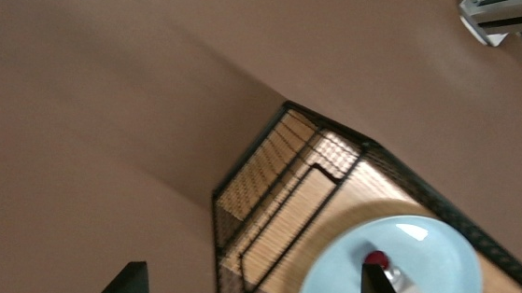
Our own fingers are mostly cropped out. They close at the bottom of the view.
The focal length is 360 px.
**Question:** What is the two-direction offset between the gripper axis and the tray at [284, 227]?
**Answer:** Shift 16 millimeters to the right and 23 millimeters down.

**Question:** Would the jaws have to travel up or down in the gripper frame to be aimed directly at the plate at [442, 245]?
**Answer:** It's down.

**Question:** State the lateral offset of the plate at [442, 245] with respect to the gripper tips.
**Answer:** Should be 167 millimeters to the right.

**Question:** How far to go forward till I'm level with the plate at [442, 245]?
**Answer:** The plate at [442, 245] is 175 millimeters ahead.

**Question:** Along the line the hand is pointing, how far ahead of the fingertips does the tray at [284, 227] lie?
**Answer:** 156 millimeters ahead.

